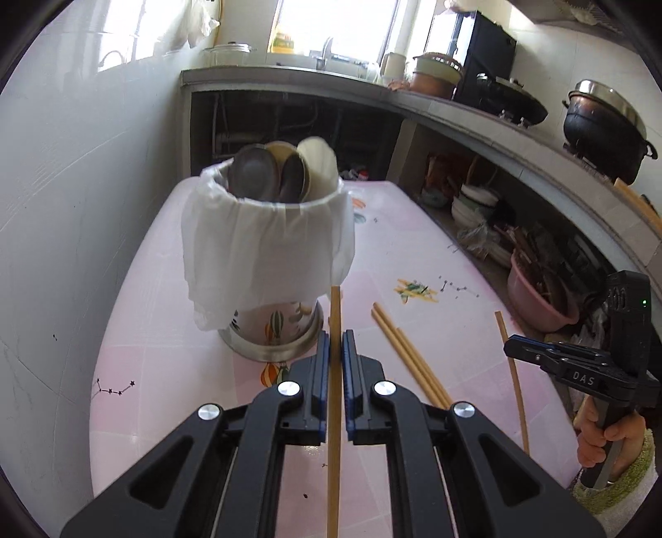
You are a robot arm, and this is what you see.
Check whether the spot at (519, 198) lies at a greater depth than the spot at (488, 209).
Yes
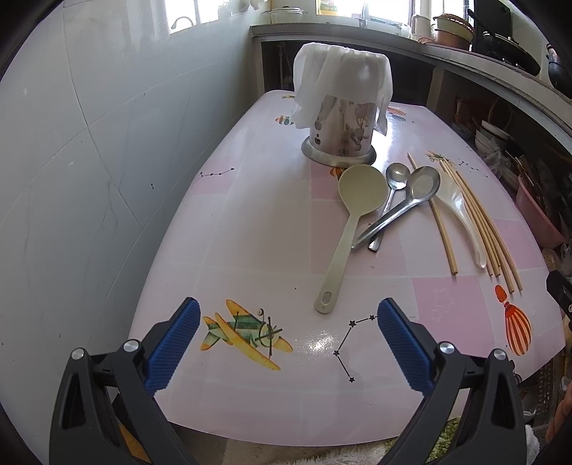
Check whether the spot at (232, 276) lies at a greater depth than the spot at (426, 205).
No
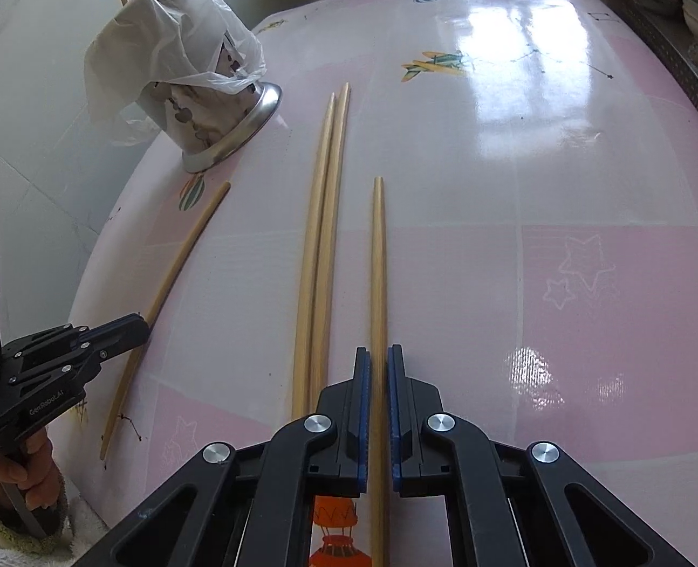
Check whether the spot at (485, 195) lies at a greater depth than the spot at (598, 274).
Yes
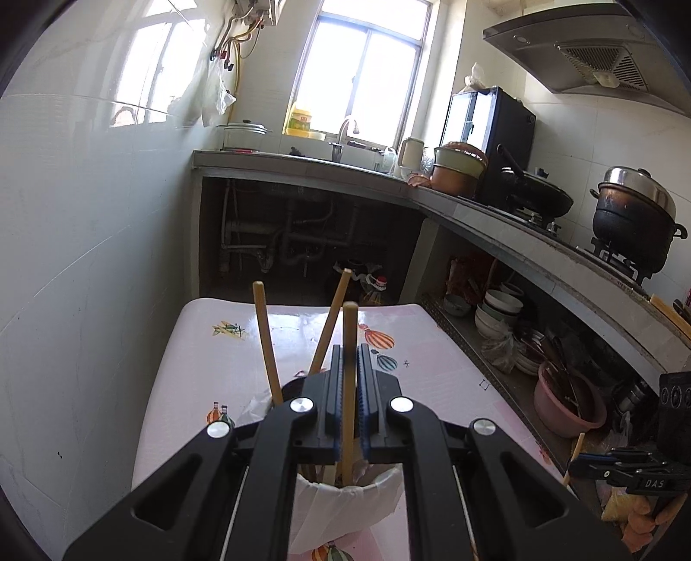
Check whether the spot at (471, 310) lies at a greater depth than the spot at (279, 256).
No
